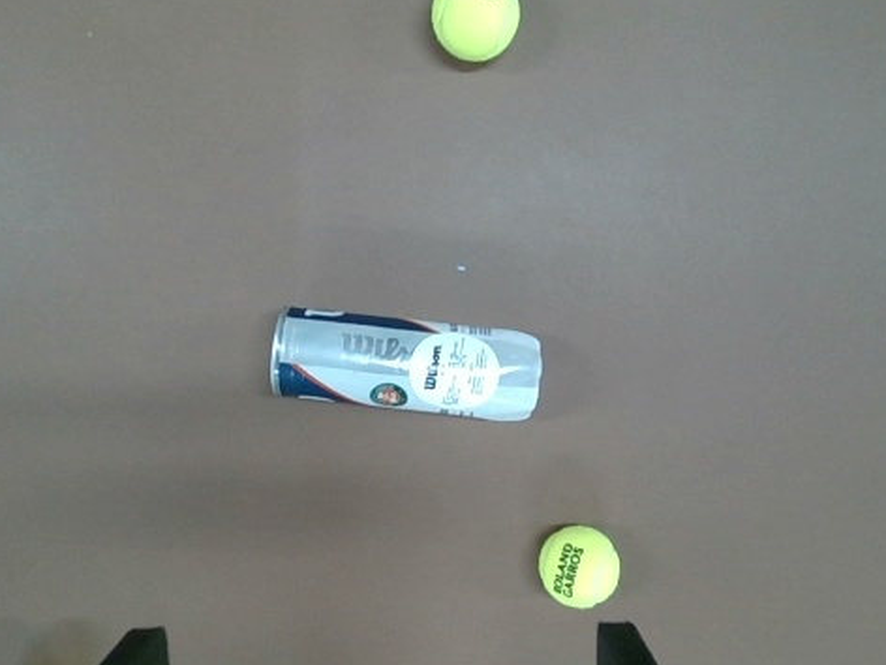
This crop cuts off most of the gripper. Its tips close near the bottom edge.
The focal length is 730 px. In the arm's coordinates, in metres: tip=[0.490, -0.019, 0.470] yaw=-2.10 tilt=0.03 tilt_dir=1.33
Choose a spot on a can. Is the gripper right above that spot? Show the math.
Can: at (335, 357)
Where the gripper would land: (426, 383)
Offset right in the image ~ -0.070 m
Offset up in the image ~ 0.021 m
Image right, in the arm's axes = (cos(yaw), sin(yaw)) = (cos(-2.10), sin(-2.10)) = (-0.505, -0.863)
Image up, in the arm's axes = (-sin(yaw), cos(yaw)) = (0.863, -0.505)
Move = offset right * image right + offset up * image up = -0.070 * (-0.505, -0.863) + 0.021 * (0.863, -0.505) = (0.053, 0.050) m
New position = tip + move = (0.490, -0.019) + (0.053, 0.050) = (0.543, 0.031) m
Distance to move = sqrt(0.053**2 + 0.050**2) = 0.073 m
Lined up (within 0.02 m)? 0.073 >= 0.02, so no
